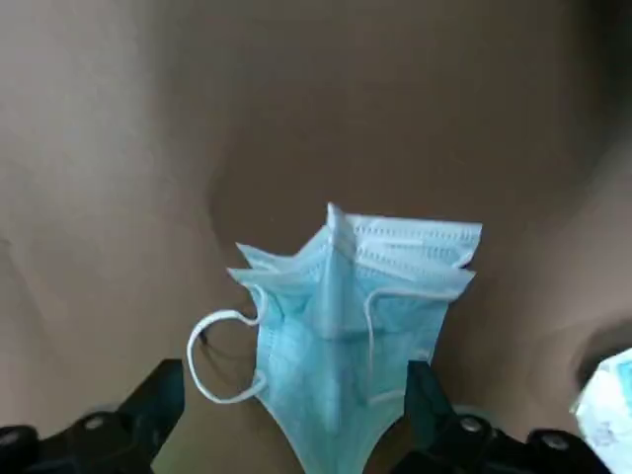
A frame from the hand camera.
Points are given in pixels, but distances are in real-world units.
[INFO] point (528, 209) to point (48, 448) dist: 18.8 centimetres
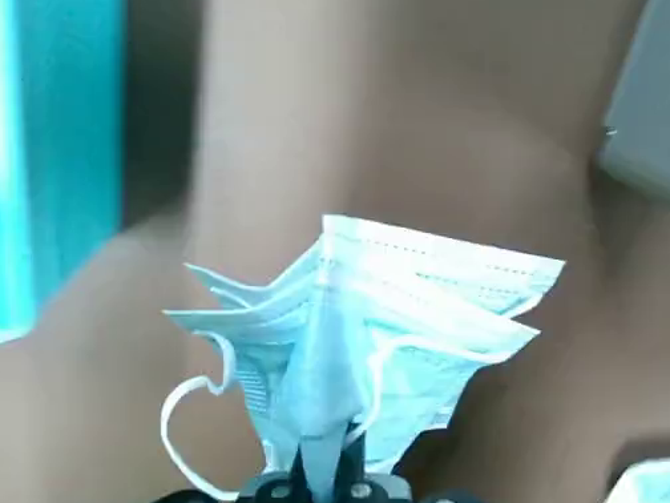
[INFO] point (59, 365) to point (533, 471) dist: 33.1 centimetres
